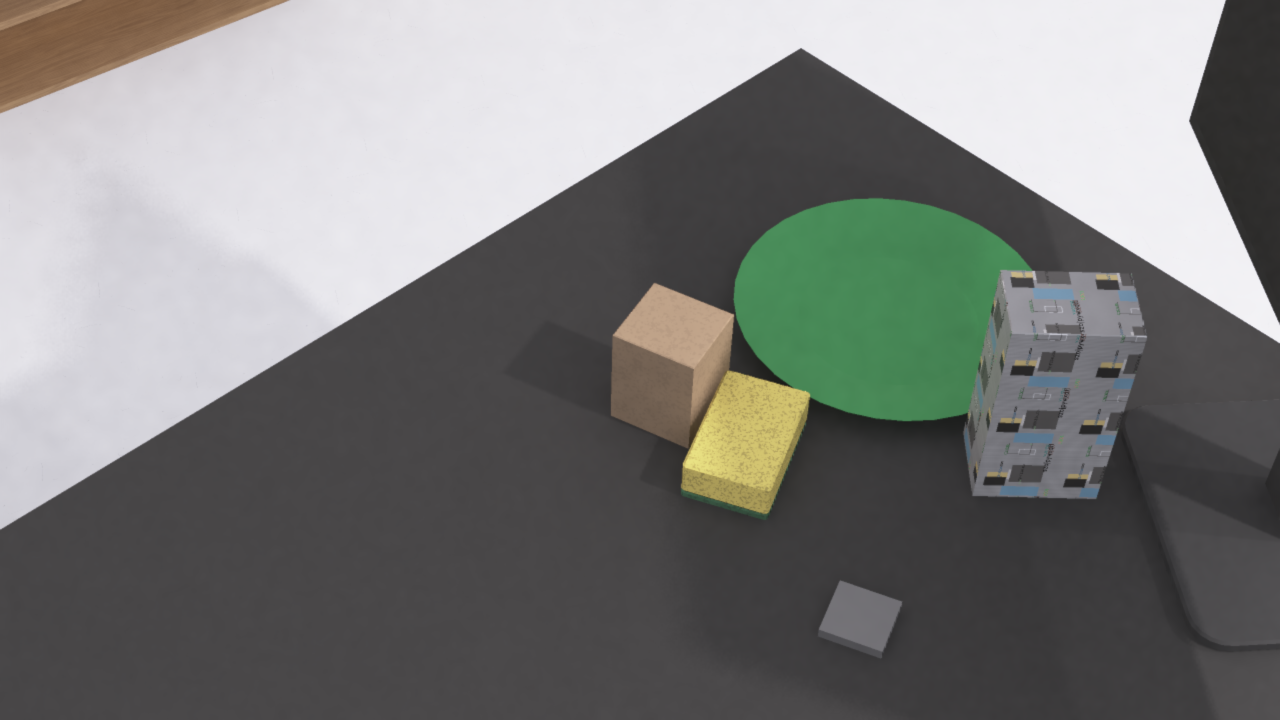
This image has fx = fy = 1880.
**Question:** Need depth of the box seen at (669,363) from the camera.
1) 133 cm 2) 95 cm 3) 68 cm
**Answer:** 1

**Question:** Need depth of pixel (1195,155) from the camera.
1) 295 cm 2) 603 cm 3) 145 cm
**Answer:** 1

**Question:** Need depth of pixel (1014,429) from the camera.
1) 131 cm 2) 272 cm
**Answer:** 1

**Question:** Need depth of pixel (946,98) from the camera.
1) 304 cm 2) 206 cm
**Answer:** 1

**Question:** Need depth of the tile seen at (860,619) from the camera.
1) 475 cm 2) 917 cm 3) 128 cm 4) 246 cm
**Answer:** 3

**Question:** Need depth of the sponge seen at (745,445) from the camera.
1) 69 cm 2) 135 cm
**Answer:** 2

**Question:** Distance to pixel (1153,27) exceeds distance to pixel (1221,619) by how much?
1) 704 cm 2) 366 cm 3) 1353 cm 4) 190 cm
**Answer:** 4

